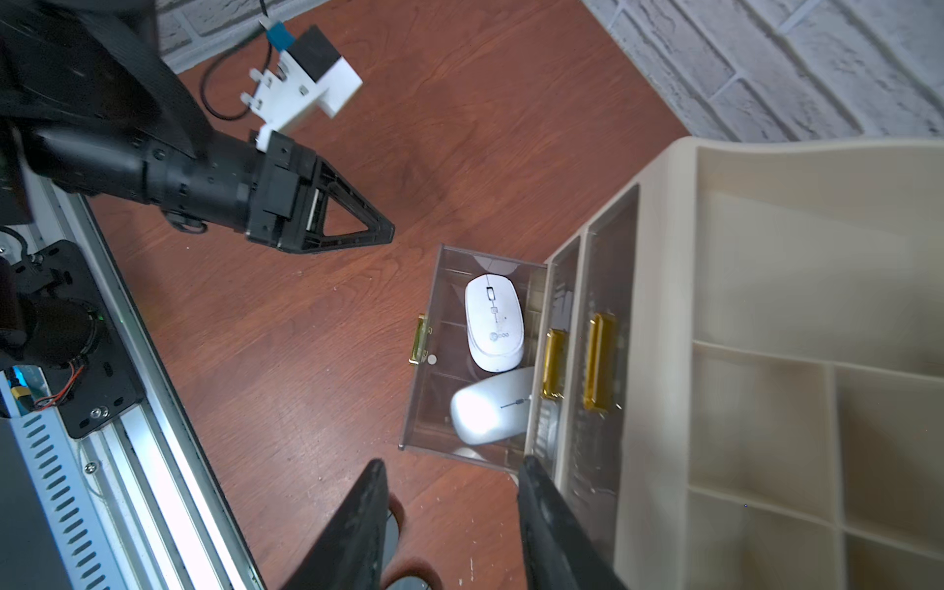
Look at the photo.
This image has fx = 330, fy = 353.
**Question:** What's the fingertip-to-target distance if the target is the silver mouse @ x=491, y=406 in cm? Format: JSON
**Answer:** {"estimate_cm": 24.7}

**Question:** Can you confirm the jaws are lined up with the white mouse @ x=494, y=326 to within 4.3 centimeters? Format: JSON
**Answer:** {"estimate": false}

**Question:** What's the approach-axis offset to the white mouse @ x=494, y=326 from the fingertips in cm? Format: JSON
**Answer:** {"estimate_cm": 23.1}

